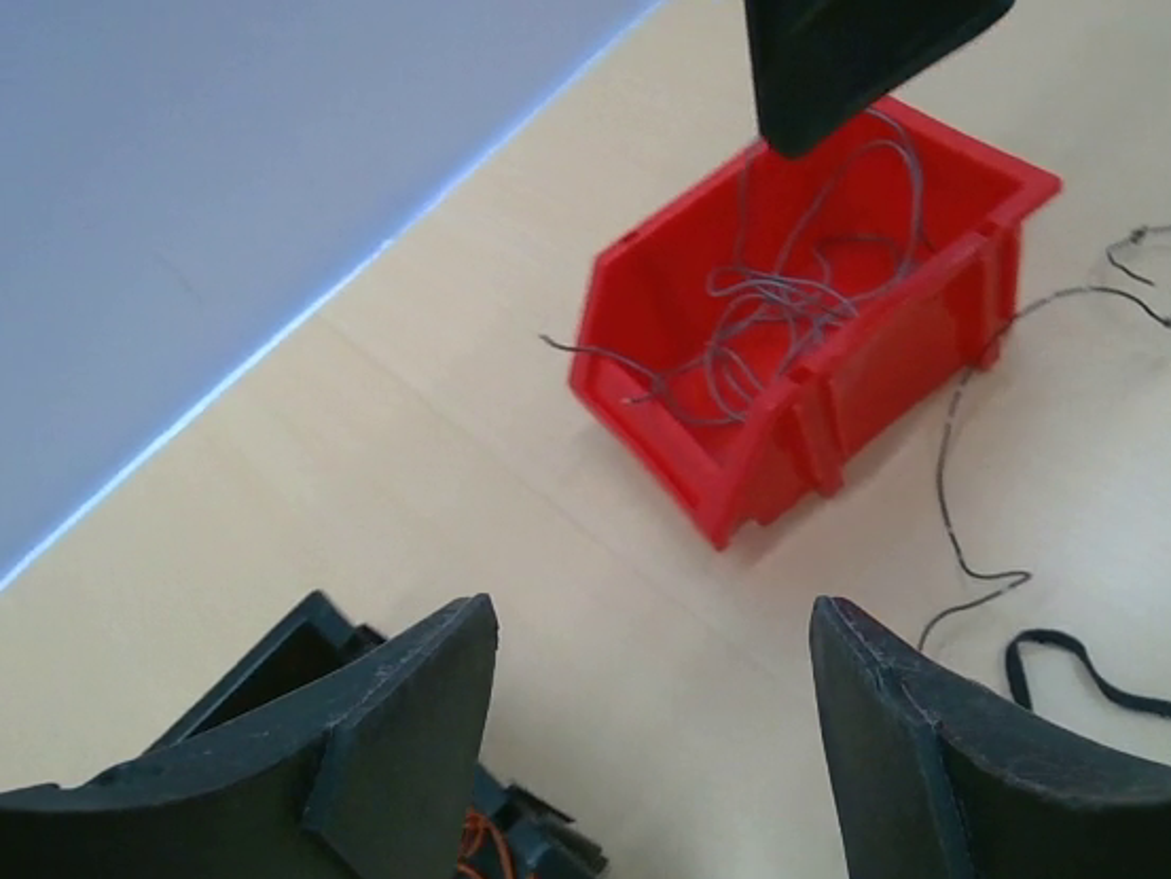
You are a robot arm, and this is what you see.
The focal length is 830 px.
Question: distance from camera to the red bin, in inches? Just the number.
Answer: 14.5

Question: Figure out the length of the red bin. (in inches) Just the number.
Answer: 7.2

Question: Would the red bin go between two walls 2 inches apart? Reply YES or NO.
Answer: NO

